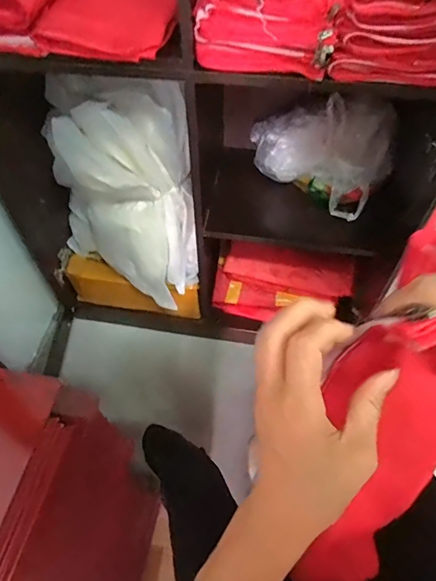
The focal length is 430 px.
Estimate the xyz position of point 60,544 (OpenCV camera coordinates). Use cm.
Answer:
(-27.9, 44.8, 72.3)

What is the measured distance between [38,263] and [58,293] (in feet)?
0.443

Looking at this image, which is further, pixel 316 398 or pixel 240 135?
pixel 240 135

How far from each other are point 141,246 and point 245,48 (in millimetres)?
481

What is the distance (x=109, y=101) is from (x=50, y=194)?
1.023 ft

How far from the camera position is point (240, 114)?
3.405 feet

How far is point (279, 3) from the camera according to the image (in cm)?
56.3

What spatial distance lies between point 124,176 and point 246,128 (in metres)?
0.345

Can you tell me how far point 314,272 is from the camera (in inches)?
44.68

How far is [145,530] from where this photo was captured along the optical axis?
865 millimetres

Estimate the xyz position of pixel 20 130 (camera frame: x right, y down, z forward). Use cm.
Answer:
(-44.1, -35.5, 95.6)

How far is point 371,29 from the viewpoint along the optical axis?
587mm

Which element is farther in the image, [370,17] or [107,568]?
[107,568]

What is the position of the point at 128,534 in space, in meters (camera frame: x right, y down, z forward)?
(-0.180, 0.493, 0.833)

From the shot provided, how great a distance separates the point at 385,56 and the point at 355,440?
56.0cm

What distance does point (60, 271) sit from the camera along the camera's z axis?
1135mm

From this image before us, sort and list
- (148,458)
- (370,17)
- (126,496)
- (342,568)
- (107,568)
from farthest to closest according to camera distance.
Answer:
(148,458) > (126,496) > (107,568) > (370,17) > (342,568)

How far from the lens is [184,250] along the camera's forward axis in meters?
1.038

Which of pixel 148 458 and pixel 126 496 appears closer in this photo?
pixel 126 496

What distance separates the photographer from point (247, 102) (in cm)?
101.3

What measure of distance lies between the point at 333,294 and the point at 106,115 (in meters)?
0.697

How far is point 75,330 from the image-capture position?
4.129 feet

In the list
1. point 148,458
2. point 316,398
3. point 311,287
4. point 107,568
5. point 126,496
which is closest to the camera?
point 316,398
